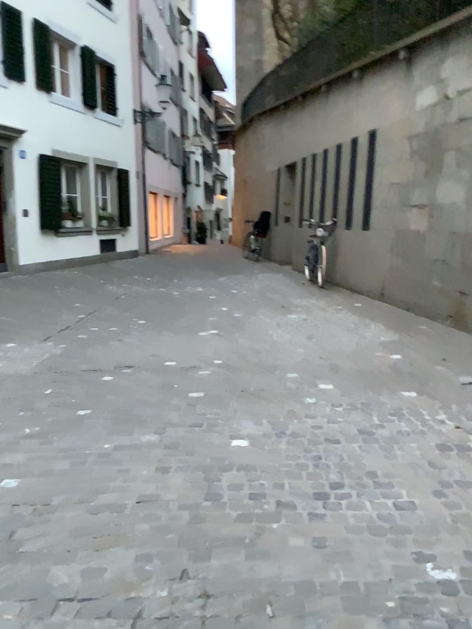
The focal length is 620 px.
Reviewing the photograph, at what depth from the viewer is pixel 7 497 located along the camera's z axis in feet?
9.56

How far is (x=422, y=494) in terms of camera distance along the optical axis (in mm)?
2736

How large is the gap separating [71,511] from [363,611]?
136cm

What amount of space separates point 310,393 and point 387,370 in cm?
78

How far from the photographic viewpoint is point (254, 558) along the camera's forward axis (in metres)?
2.29

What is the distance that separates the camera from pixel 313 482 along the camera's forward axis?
9.55 feet

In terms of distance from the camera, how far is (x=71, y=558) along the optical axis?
2.35 metres

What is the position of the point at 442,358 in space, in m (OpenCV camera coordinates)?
(1.64, 0.35, 4.88)

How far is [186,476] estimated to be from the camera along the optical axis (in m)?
3.03

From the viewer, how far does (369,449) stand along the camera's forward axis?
326cm

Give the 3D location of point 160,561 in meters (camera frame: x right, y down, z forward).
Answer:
(-0.28, 0.92, 2.30)

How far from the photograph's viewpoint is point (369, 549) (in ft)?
7.59

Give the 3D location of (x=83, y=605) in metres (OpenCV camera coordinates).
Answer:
(-0.51, 0.97, 2.06)

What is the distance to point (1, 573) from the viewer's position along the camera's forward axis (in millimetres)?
2285

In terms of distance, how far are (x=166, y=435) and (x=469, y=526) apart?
176cm
